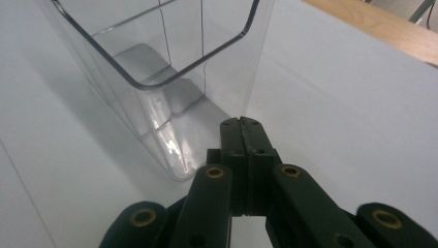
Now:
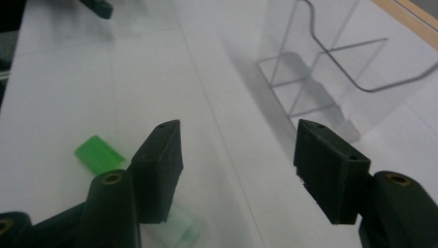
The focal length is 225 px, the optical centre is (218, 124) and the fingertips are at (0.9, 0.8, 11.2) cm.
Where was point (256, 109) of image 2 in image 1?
[92, 143]
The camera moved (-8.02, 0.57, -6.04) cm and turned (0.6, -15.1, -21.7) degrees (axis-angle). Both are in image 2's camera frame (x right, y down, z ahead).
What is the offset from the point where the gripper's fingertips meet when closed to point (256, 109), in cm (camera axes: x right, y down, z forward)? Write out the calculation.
Match in image 1: (92, 143)
Lens distortion: small
Corrected for the turn = (92, 143) rotated by (-0.6, 15.1, 21.7) degrees = (161, 111)
Parallax in x = 161 − 256 = -95 px
Pixels from centre = 161 − 218 = -57 px
Depth = (focal length × move right − pixels from centre × move ahead) ÷ parallax = (225 × (-8.02) − (-57) × (-6.04)) ÷ (-95) = (-1804.5 − 344.28) ÷ (-95) = -2148.78 ÷ (-95) = 22.6 cm
Right of the camera = (x − centre x) × depth ÷ focal length = (256 − 218) × 22.6 ÷ 225 = 3.8 cm
Down from the camera = (y − centre y) × depth ÷ focal length = (109 − 124) × 22.6 ÷ 225 = -1.5 cm
Offset = (right, down, depth) − fingertips = (3.8, -1.5, 22.6) − (0.9, 0.8, 11.2) = (2.9, -2.3, 11.4) cm
Between the fingers? no
